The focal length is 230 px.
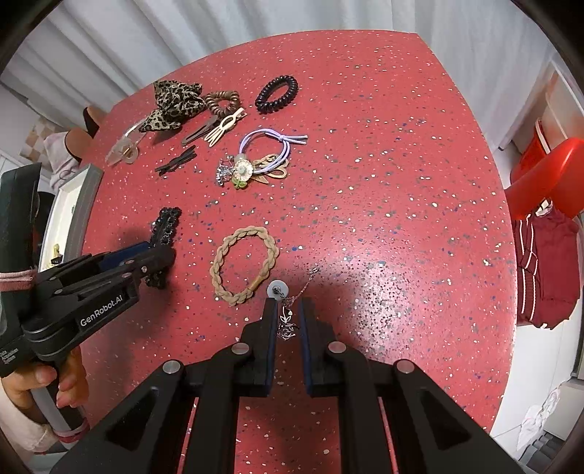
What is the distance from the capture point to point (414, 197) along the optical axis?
5.93 inches

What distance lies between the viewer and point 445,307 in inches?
4.98

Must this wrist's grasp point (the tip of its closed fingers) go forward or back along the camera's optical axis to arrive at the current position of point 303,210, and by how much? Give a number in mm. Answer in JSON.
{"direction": "forward", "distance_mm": 40}

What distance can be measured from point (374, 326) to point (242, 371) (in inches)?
4.04

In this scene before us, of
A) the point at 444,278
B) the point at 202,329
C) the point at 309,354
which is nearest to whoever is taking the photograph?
the point at 309,354

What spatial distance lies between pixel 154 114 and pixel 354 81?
0.25m

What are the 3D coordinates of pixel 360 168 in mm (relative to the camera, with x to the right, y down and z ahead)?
(60, -65, 167)

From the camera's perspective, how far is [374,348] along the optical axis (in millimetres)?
133

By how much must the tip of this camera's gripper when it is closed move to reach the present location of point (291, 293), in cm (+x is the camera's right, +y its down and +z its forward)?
(0.3, -0.6, 2.6)

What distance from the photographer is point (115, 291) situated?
10.2 cm

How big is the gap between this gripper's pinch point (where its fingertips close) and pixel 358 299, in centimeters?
5.0

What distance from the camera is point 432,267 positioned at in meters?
0.14

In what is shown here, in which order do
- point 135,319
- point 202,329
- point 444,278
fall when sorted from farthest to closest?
point 135,319 → point 202,329 → point 444,278

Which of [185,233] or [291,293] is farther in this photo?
[185,233]

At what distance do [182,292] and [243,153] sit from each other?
0.459 feet

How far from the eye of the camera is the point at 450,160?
0.489 feet

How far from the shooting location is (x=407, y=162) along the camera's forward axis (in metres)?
0.16

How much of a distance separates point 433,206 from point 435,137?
7.7 cm

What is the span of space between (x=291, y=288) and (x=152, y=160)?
0.802 feet

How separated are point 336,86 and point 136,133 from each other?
291mm

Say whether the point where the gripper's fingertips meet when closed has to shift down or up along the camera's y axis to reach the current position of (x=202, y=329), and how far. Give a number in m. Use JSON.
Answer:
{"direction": "down", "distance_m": 0.029}

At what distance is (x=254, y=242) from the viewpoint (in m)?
0.17

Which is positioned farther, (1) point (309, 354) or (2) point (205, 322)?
(2) point (205, 322)

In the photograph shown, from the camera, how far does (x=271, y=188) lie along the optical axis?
18.1 centimetres

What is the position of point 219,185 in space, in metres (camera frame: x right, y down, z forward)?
(-0.062, -0.059, 0.196)

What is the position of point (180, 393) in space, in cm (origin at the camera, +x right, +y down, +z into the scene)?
(-3.3, 4.5, 5.4)

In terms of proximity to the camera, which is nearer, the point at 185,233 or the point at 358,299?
the point at 358,299
